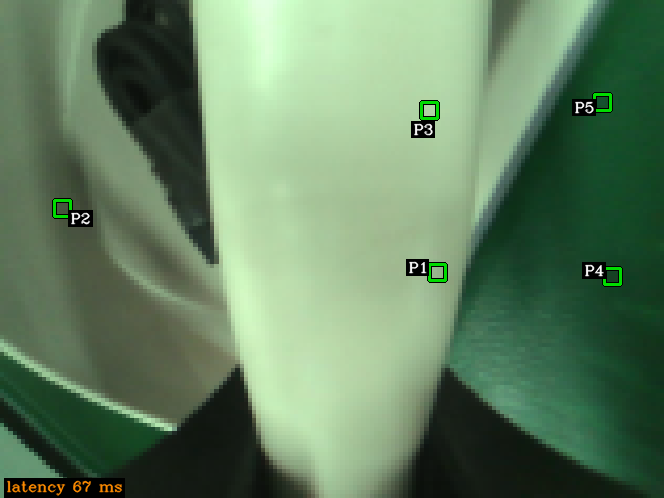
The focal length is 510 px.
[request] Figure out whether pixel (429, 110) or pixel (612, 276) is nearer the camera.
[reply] Pixel (429, 110) is nearer.
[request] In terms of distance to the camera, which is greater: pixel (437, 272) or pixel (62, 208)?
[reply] Looks like pixel (62, 208).
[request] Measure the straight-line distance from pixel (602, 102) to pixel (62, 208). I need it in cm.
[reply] roughly 17.9 cm
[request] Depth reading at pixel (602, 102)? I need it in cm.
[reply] It's about 16.3 cm away.
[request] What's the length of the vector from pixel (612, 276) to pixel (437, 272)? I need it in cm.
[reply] Around 12.3 cm, point to point.
